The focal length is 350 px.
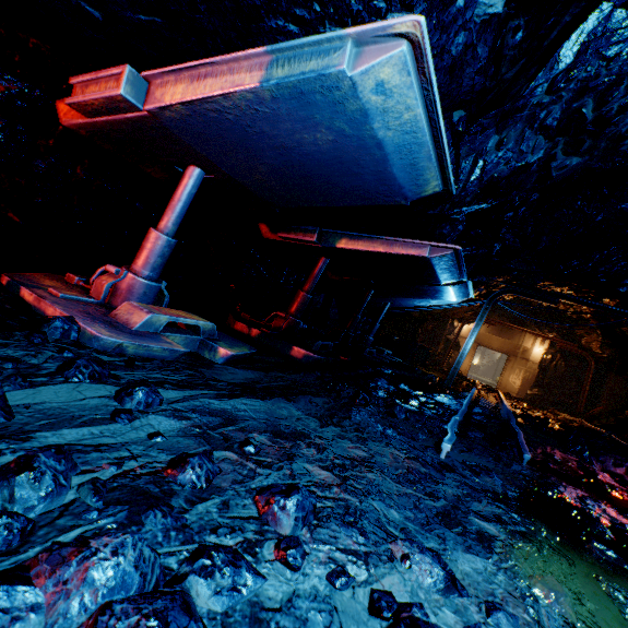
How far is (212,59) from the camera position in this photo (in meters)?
2.16

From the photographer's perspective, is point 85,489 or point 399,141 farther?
point 399,141

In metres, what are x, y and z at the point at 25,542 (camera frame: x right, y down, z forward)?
(-0.75, 0.59, 0.93)

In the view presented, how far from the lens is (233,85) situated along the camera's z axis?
6.96ft

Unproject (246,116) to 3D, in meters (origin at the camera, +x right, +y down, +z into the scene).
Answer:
(-0.45, -1.32, 2.34)

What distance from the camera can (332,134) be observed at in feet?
7.79

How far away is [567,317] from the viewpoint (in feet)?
53.9

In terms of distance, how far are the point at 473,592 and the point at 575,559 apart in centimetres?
132

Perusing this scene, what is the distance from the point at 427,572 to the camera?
1.40m

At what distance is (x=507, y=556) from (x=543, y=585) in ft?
0.66

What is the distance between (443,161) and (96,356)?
9.22 ft

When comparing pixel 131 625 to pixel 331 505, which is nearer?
pixel 131 625

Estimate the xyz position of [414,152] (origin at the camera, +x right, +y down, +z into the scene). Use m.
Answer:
(0.73, -1.17, 2.51)

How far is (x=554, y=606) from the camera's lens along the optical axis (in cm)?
154

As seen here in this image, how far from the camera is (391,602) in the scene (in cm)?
117

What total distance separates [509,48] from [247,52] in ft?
9.56

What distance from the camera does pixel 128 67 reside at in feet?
7.84

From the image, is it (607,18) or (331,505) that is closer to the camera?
(331,505)

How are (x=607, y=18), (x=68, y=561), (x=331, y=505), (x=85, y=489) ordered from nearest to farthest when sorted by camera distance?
(x=68, y=561) < (x=85, y=489) < (x=331, y=505) < (x=607, y=18)

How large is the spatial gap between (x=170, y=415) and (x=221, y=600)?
3.65 ft

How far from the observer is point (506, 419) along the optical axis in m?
6.95

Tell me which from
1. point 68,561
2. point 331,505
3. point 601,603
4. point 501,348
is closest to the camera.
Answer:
point 68,561

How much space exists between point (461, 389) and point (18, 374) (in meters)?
12.4
